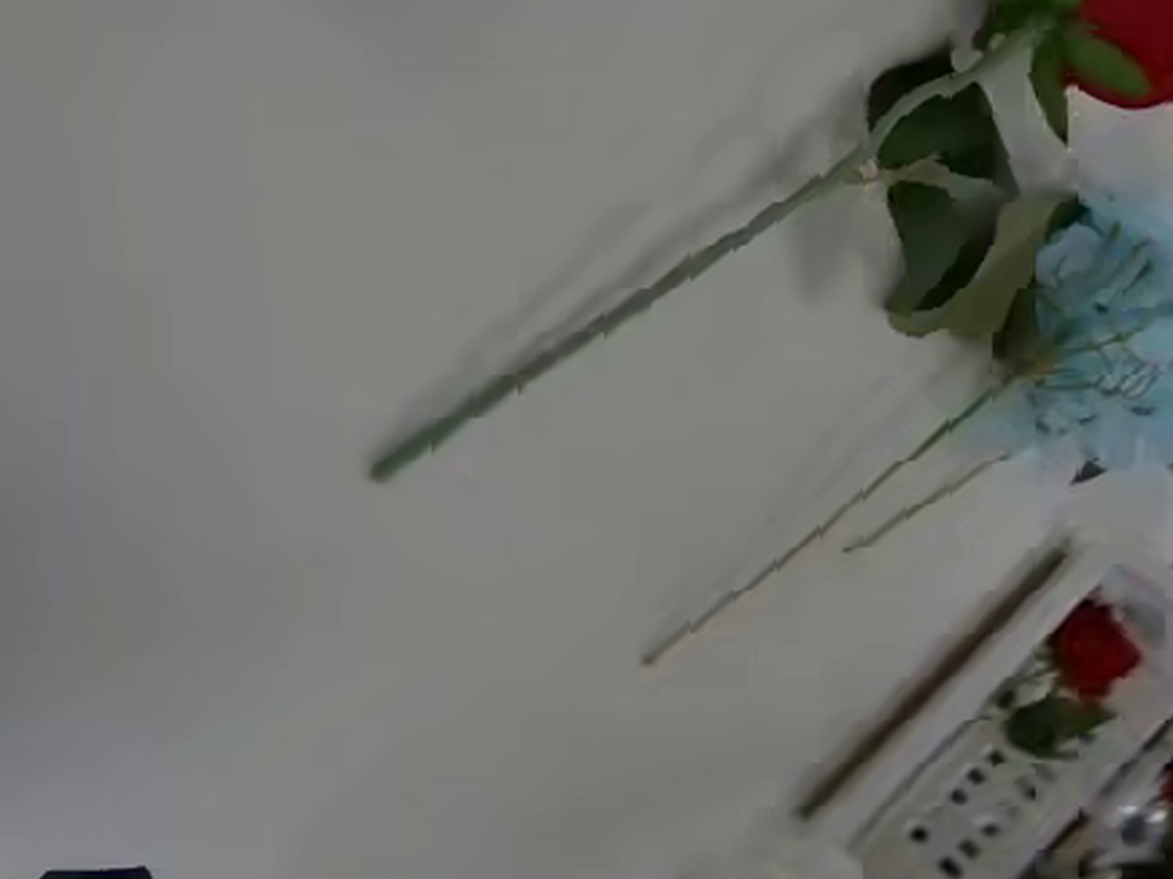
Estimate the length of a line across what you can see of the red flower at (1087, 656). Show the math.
Real span ≈ 7.1 cm
Opposite edges: (1062, 682), (1121, 623)
Span in the image = √((1121 - 1062)² + (682 - 623)²) = 83 px
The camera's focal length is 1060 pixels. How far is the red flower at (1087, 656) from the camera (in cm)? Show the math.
Depth = focal length × real span / span in the image = 1060 × 7.1 / 83 = 90.7 cm
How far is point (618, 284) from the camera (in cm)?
32.5
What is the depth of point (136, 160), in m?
0.213
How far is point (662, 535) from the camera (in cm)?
43.2
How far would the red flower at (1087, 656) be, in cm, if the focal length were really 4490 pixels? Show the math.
Depth = focal length × real span / span in the image = 4490 × 7.1 / 83 = 384.1 cm
